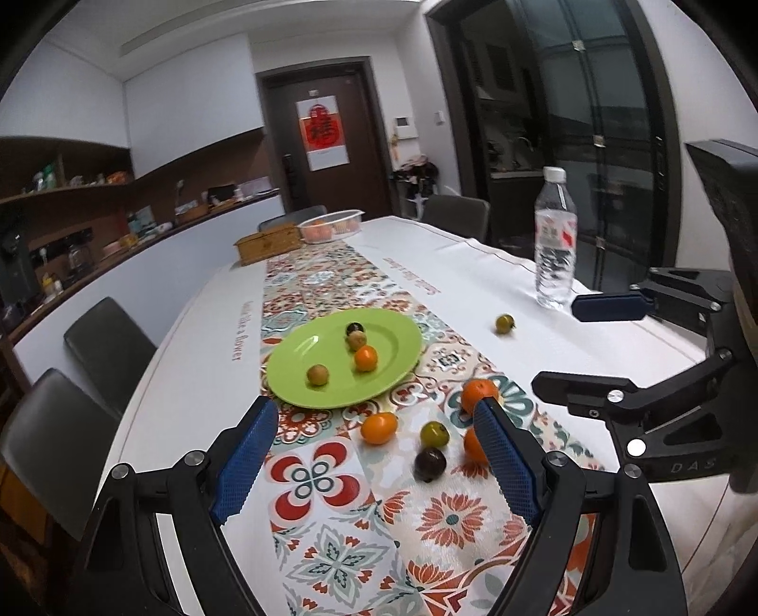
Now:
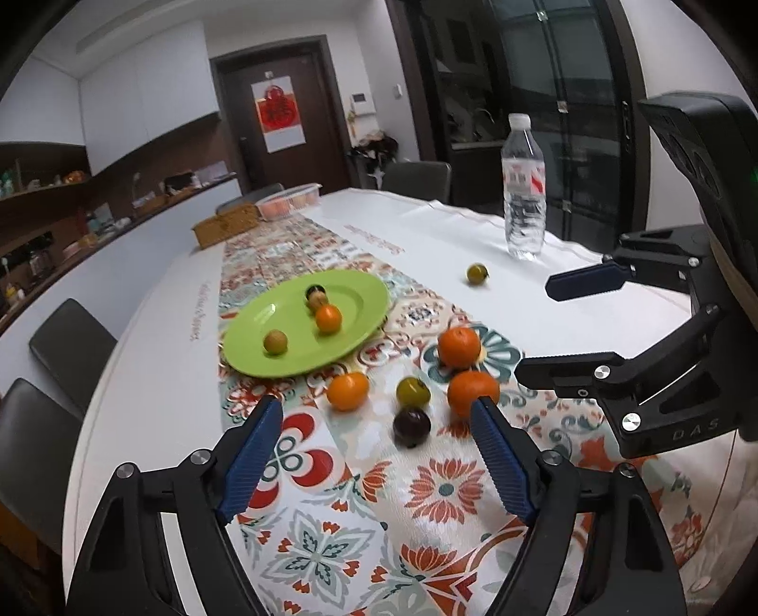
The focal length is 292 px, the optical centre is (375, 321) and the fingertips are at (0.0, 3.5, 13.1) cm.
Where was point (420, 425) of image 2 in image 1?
[437, 463]
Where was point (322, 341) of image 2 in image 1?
[359, 378]
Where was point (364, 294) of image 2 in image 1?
[399, 337]
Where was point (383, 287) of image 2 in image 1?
[417, 331]
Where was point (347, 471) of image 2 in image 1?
[371, 496]
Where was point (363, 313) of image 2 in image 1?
[398, 356]
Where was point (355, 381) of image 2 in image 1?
[386, 420]
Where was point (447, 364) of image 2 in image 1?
[467, 411]
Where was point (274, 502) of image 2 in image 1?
[305, 516]
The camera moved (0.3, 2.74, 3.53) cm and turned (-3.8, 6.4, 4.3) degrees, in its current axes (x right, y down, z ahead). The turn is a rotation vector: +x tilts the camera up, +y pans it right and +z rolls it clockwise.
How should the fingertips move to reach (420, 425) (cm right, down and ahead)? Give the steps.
Match in image 1: (437, 463)
Lens distortion: too large to triangulate
Depth: about 19.7 cm
Right of the camera: about 3.2 cm
Down from the camera: about 7.4 cm
From the fingertips = (right, down, depth) - fingertips = (3.2, 7.4, 19.7) - (0.0, 3.5, 13.1) = (3.2, 3.9, 6.6) cm
Is that point where the fingertips would close? no
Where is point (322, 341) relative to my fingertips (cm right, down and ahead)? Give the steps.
Match in image 1: (359, 378)
Lens distortion: small
With the camera's turn undone = (359, 378) rotated by (3.8, -6.4, -4.3) degrees = (330, 361)
Shift in y = 361 - 341 = 20 px
Pixels from centre = 361 - 321 = 40 px
Depth = (focal length * move down - pixels from centre * move ahead) / shift = (292 * 2.74 - 40 * 3.53) / 20 = (800.08 - 141.2) / 20 = 658.88 / 20 = 32.9 cm
Right of the camera = (x - centre x) * depth / focal length = (322 - 375) * 32.9 / 292 = -6.0 cm
Down from the camera = (y - centre y) * depth / focal length = (341 - 321) * 32.9 / 292 = 2.3 cm
From the fingertips = (right, down, depth) - fingertips = (-6.0, 2.3, 32.9) - (0.0, 3.5, 13.1) = (-6.0, -1.2, 19.8) cm
Is that point where the fingertips would close? no
